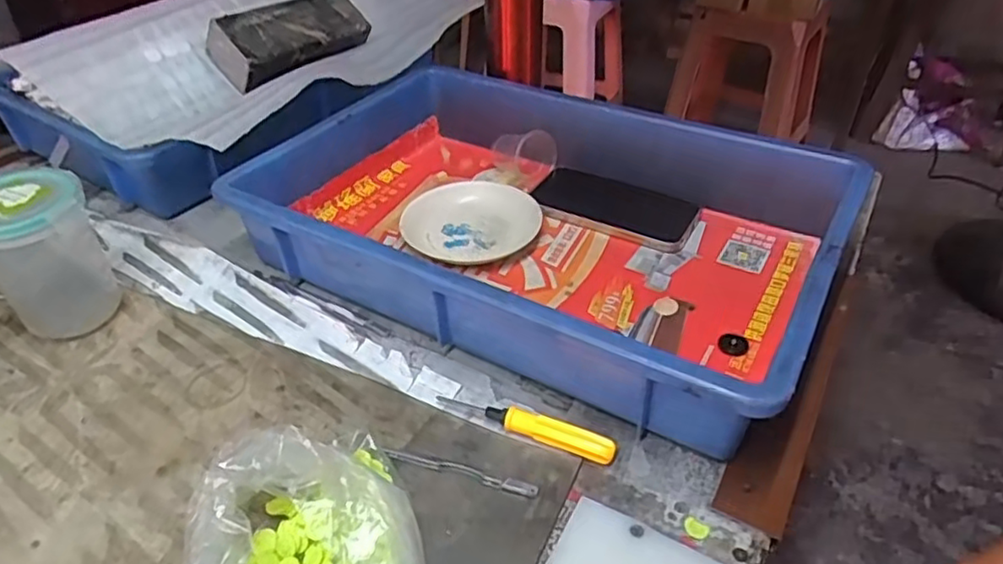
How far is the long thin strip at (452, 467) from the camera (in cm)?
39.3
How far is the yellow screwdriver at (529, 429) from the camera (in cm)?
41.3
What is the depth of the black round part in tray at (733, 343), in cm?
46.1
